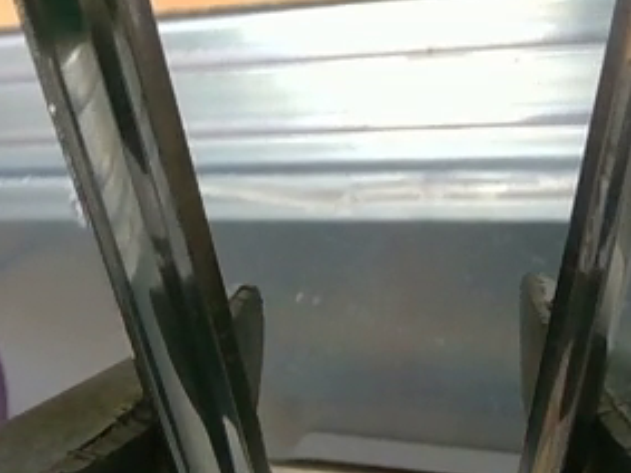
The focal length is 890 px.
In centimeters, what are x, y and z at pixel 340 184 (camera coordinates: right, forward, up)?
(0.8, 27.0, 1.6)

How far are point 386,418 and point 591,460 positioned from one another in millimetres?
371

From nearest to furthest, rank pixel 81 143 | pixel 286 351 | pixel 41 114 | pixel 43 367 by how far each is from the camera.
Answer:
pixel 81 143
pixel 41 114
pixel 286 351
pixel 43 367

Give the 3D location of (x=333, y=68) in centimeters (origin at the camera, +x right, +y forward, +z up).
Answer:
(0.5, 22.5, 4.3)

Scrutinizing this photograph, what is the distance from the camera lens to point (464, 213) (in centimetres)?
26.6

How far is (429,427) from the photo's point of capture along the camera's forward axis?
44.5cm

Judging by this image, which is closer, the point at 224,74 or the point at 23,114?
the point at 224,74

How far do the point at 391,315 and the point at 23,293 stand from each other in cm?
17.8

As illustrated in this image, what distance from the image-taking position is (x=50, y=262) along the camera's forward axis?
0.378 meters

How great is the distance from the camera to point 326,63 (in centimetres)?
22.4

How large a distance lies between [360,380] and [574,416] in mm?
323

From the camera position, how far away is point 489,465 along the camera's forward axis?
0.453 metres

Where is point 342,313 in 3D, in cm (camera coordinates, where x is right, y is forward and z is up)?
(1.1, 35.0, -3.0)

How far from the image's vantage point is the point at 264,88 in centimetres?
23.9

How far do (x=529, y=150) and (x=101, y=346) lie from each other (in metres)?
0.288

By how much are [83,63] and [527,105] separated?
0.158m

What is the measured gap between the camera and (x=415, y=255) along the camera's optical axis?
0.973 ft

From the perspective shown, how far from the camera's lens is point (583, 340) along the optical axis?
0.088 metres

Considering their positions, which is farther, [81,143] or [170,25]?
[170,25]

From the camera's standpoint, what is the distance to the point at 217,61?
0.235m

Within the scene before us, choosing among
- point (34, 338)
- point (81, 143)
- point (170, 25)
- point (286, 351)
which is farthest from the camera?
point (34, 338)

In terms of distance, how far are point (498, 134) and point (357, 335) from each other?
0.510 ft

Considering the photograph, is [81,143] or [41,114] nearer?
[81,143]
